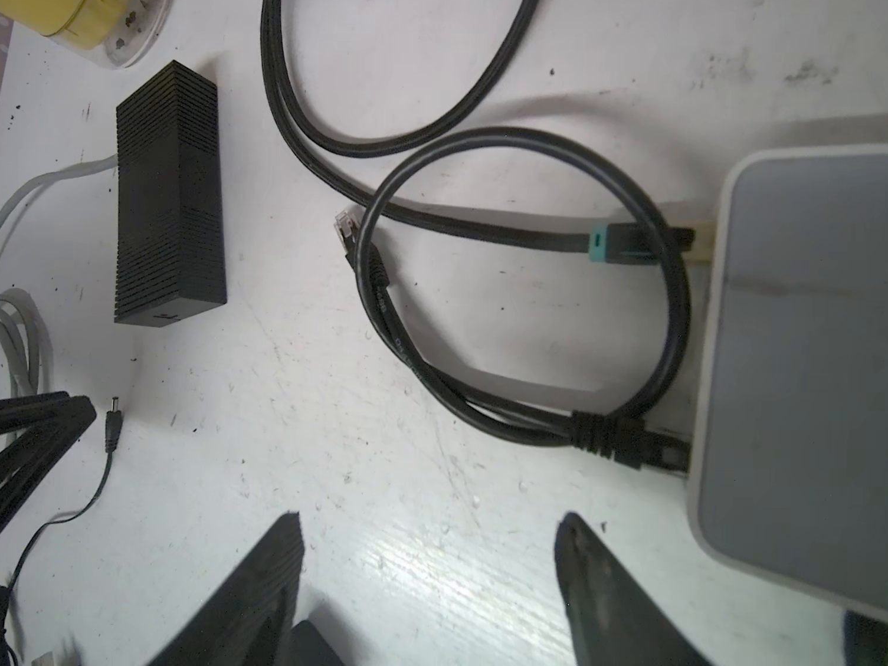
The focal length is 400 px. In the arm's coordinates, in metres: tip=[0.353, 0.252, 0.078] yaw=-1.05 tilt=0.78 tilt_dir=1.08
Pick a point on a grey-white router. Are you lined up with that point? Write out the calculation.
Grey-white router: at (846, 357)
Spot straight below the gripper: (507, 475)
Error right in the picture ≈ 0.093 m
Error up in the picture ≈ 0.038 m
Picture right, in the arm's axes = (cos(yaw), sin(yaw)) = (cos(-1.05), sin(-1.05)) = (0.498, -0.867)
Picture up, in the arm's axes = (-sin(yaw), cos(yaw)) = (0.867, 0.498)
Move = error right × picture right + error up × picture up = 0.093 × (0.498, -0.867) + 0.038 × (0.867, 0.498) = (0.079, -0.062) m
Goal = tip + move = (0.353, 0.252) + (0.079, -0.062) = (0.432, 0.190) m
Distance to move = √(0.079² + (-0.062)²) = 0.100 m
Lined up (within 0.02 m)? 0.100 ≥ 0.02, so no
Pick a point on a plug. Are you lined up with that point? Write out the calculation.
Plug: at (114, 425)
Spot straight below the gripper: (507, 475)
Error right in the picture ≈ -0.273 m
Error up in the picture ≈ 0.007 m
Picture right, in the arm's axes = (cos(yaw), sin(yaw)) = (cos(-1.05), sin(-1.05)) = (0.498, -0.867)
Picture up, in the arm's axes = (-sin(yaw), cos(yaw)) = (0.867, 0.498)
Move = error right × picture right + error up × picture up = -0.273 × (0.498, -0.867) + 0.007 × (0.867, 0.498) = (-0.130, 0.240) m
Goal = tip + move = (0.353, 0.252) + (-0.130, 0.240) = (0.223, 0.492) m
Distance to move = √((-0.130)² + 0.240²) = 0.273 m
Lined up (within 0.02 m)? 0.273 ≥ 0.02, so no
